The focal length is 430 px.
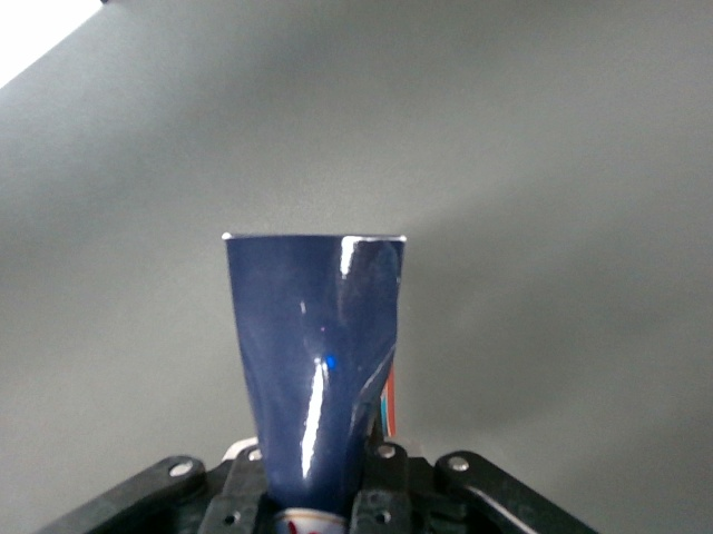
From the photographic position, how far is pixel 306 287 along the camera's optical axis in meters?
0.100

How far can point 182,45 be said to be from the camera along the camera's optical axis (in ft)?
1.187

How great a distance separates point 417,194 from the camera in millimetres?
362

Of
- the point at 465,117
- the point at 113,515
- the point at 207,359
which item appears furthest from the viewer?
the point at 207,359

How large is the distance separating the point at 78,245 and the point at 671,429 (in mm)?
542

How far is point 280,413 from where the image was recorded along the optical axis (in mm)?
100

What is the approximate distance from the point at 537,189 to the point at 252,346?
318 mm

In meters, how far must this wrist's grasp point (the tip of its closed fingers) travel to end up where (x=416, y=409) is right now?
0.235

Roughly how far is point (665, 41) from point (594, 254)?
17.1 cm

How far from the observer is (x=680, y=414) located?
36.6 centimetres

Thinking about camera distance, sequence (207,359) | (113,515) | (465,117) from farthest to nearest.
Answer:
(207,359) → (465,117) → (113,515)

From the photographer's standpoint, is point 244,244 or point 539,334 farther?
point 539,334

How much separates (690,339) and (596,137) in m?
0.184

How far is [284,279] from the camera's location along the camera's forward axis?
3.94 inches

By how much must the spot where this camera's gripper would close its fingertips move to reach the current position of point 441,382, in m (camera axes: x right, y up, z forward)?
(0.084, -0.043, 0.213)

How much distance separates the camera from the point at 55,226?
0.383 metres

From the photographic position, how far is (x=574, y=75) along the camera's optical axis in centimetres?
34.1

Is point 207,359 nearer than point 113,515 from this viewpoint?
No

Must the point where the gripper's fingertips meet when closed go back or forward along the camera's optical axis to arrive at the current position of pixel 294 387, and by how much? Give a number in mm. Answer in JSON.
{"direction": "back", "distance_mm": 64}

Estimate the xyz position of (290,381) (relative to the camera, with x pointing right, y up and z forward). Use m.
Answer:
(-0.016, -0.025, 0.100)

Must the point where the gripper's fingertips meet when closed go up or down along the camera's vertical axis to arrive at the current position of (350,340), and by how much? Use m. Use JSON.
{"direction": "up", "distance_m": 0.036}

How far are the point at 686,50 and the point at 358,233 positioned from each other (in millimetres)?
292

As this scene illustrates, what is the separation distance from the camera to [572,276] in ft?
1.174

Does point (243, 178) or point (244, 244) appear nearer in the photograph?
point (244, 244)

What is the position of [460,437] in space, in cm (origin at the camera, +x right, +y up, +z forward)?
(8.9, -14.6, 38.0)

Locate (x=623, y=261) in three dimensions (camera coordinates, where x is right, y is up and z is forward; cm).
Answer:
(21.7, 0.9, 35.4)

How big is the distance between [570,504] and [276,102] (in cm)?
43.2
